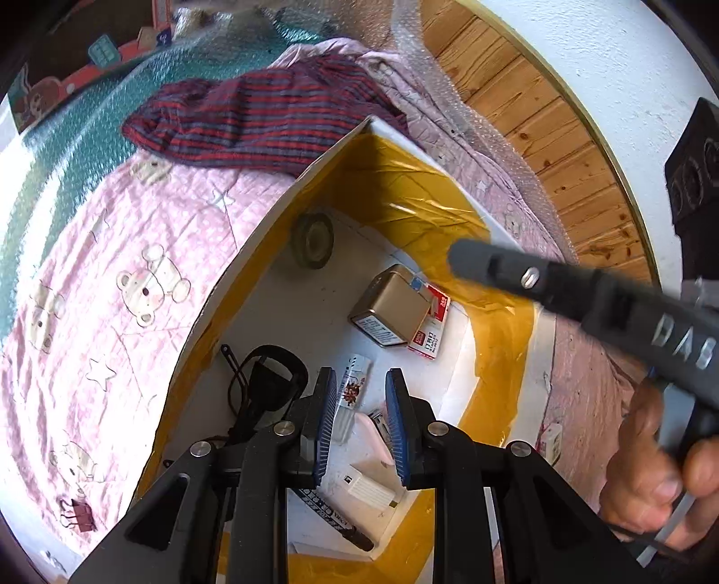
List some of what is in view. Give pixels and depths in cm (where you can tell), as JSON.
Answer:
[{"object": "gold tin", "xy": [390, 308], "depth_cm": 21.4}, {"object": "tape roll", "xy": [313, 241], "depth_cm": 22.1}, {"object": "white box", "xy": [270, 225]}, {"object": "marker", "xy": [335, 517], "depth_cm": 18.6}, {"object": "white patterned tube", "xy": [353, 393], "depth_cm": 22.3}, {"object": "white adapter", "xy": [371, 490], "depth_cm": 19.0}]

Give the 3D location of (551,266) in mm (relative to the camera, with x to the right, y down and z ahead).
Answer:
(64, -13, 76)

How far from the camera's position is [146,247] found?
0.585ft

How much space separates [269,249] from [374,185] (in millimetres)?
97

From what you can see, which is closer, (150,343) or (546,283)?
(546,283)

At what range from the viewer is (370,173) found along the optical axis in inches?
7.67

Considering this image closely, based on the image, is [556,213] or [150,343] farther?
[556,213]

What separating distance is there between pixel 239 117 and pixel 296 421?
0.871 ft

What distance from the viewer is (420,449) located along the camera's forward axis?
71 millimetres

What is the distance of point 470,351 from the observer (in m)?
0.286

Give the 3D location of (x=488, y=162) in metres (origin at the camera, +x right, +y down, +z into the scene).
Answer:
(0.234, -0.258, 0.415)

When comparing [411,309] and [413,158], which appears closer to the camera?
[413,158]

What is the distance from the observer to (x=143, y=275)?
0.573 feet

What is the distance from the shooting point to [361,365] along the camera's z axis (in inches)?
9.15

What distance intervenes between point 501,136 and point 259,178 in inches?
15.37

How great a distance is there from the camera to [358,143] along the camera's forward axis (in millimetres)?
170

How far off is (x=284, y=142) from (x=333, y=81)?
152mm

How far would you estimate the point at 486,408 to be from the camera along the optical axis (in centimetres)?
21.9
